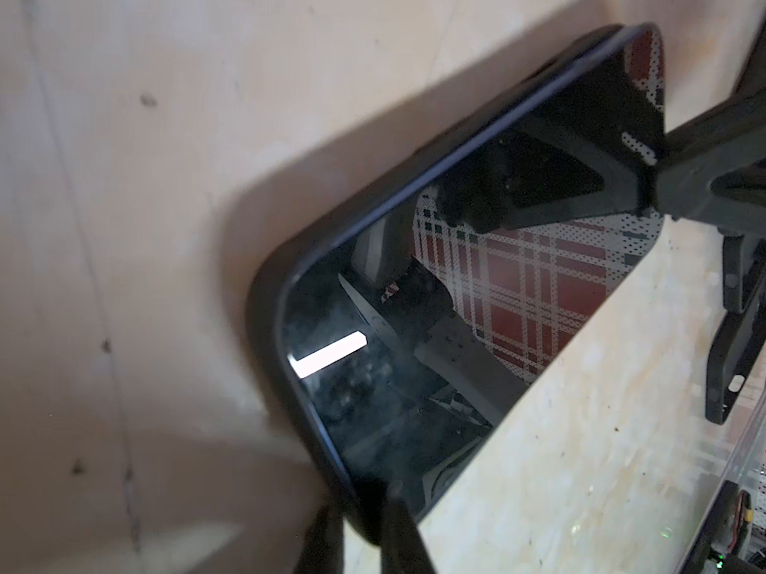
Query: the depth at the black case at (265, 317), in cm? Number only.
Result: 7.3
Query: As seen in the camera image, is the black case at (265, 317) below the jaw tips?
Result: no
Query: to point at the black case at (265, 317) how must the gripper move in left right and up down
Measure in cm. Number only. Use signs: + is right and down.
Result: -1.6, -5.0
